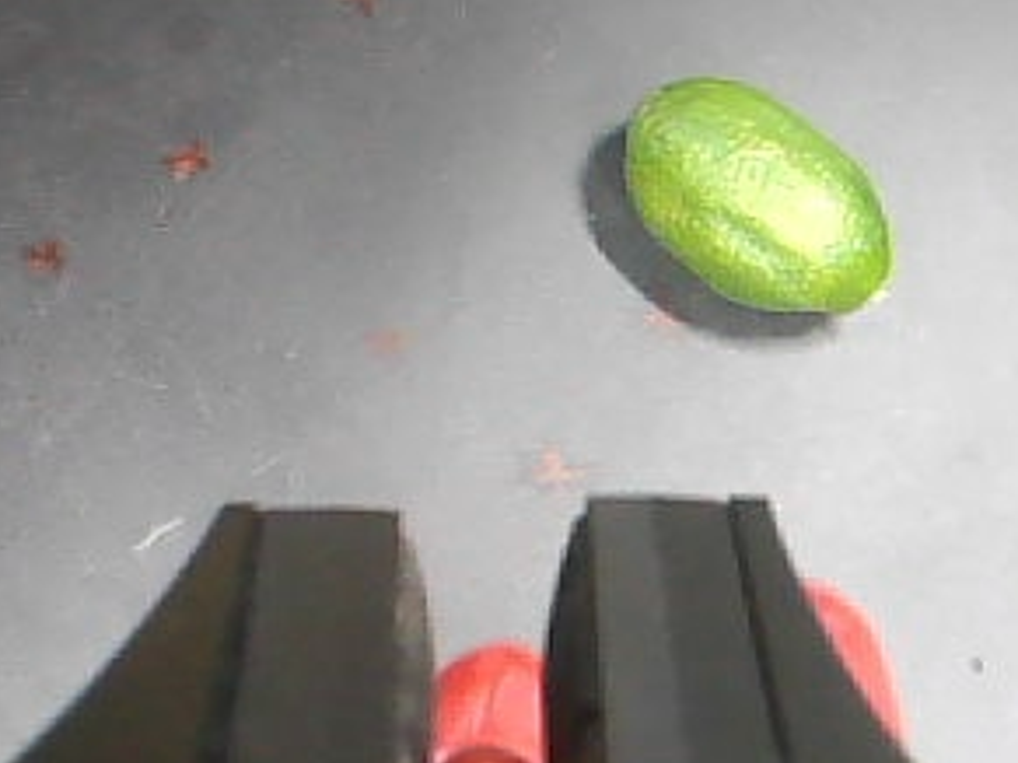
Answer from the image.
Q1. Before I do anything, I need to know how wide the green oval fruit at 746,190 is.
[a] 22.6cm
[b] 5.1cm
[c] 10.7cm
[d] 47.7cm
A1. b

